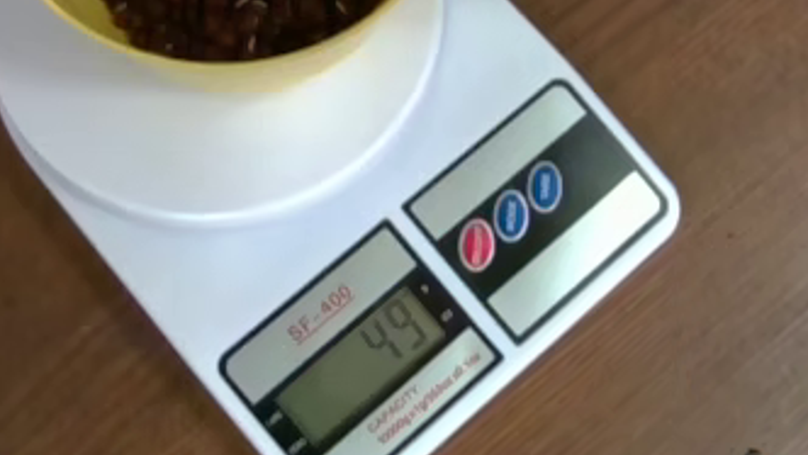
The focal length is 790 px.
Would the display at pixel x=395, y=336 be too wide to fit between fingers spread 4 cm apart?
Answer:
nope
How must the display at pixel x=395, y=336 translate in the camera frame (left/right, up/down, forward/back) to arrive where the white digital scale at pixel x=368, y=227 is? Answer in cm. No need to be exact.
Answer:
1 to the left / 3 up / 0 forward
